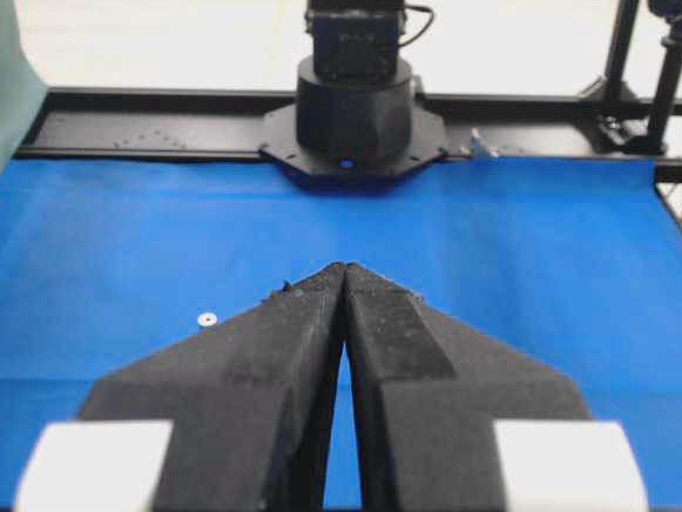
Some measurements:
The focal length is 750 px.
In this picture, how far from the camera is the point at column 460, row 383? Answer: It's about 6.5 centimetres away.
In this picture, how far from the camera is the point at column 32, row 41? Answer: It's about 286.3 centimetres away.
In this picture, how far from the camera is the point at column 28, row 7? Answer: It's about 312.7 centimetres away.
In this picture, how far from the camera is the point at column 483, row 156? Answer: It's about 74.5 centimetres away.
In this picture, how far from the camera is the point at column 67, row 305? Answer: It's about 55.7 centimetres away.
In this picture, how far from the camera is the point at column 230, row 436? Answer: It's about 5.8 centimetres away.
